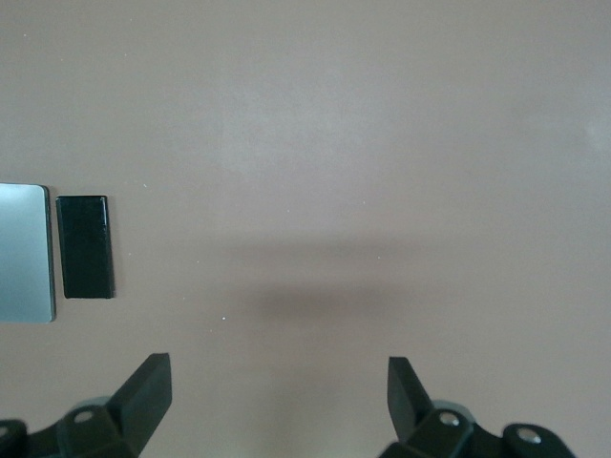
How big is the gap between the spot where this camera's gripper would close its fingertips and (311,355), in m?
0.448

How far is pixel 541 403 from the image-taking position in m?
0.605

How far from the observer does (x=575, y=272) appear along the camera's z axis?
1.888ft

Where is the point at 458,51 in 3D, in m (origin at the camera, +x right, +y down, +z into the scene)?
(0.217, -0.258, 0.527)

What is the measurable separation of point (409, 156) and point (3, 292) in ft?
2.130

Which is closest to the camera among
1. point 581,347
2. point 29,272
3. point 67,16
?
point 67,16

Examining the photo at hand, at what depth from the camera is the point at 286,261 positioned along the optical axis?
56.7 cm

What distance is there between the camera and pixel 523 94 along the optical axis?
536 millimetres

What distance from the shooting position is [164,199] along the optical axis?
1.810ft

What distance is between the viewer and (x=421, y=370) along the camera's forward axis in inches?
23.41

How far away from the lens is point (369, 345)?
587 millimetres

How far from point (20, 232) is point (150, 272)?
19.8 cm

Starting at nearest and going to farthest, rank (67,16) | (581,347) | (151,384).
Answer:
(151,384) < (67,16) < (581,347)

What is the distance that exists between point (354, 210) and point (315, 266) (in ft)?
0.343

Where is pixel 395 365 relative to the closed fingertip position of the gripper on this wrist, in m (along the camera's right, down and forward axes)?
(0.045, -0.006, -0.019)

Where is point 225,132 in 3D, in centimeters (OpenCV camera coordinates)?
(-12.0, -14.4, 53.9)

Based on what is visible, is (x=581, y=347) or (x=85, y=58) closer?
(x=85, y=58)

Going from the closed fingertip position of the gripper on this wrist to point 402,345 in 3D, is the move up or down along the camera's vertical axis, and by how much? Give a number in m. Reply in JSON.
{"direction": "down", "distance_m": 0.125}

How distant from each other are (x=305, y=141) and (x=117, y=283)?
36.1cm

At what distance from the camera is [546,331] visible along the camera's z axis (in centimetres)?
58.8

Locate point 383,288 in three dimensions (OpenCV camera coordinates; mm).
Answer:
(117, 90, 574)

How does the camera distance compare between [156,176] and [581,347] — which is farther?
[581,347]

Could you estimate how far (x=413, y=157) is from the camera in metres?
0.547

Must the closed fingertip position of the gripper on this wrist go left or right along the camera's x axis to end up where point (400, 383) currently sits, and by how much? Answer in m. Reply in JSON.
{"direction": "right", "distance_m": 0.043}

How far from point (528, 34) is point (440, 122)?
0.568 feet

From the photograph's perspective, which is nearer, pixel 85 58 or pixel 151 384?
pixel 151 384

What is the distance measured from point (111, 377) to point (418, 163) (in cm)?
58.9
